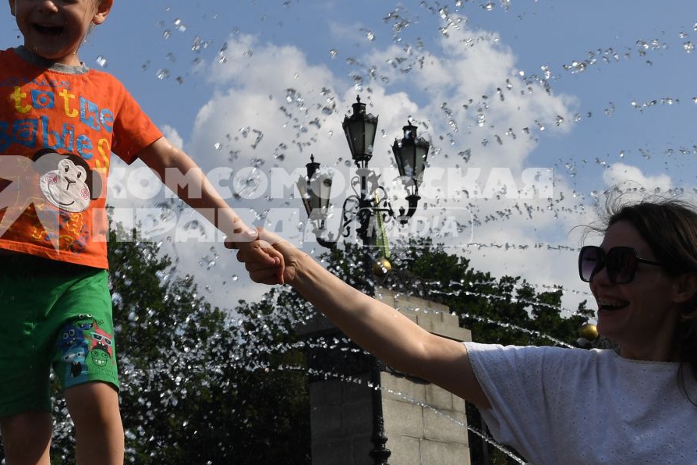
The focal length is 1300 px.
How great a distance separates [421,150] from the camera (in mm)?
12626

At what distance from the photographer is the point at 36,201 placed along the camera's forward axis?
354 cm

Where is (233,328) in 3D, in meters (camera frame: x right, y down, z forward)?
(-3.73, 3.09, 42.10)

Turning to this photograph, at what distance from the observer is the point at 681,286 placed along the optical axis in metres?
3.05

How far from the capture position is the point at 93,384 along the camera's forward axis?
3437 mm

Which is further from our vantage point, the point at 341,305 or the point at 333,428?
the point at 333,428

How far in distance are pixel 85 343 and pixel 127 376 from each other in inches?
1228

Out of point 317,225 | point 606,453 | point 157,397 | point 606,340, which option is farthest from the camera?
point 157,397

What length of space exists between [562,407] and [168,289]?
3211 centimetres

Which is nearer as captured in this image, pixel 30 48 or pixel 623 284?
pixel 623 284

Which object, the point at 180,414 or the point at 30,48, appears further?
the point at 180,414

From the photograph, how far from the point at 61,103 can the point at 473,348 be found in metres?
1.43

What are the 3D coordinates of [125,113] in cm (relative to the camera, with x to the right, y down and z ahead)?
(-68, -37, 396)

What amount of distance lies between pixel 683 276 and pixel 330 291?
32.9 inches

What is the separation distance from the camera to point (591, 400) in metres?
2.94

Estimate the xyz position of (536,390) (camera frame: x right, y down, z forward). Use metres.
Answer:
(0.43, 0.36, 3.03)

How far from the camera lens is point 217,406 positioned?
1583 inches

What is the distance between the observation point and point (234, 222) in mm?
3662

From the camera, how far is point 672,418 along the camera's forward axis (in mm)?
2850

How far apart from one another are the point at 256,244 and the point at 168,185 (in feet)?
1.82

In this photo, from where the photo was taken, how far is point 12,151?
362 centimetres

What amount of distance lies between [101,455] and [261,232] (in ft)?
2.42

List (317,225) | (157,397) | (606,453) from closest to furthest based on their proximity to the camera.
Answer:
(606,453)
(317,225)
(157,397)
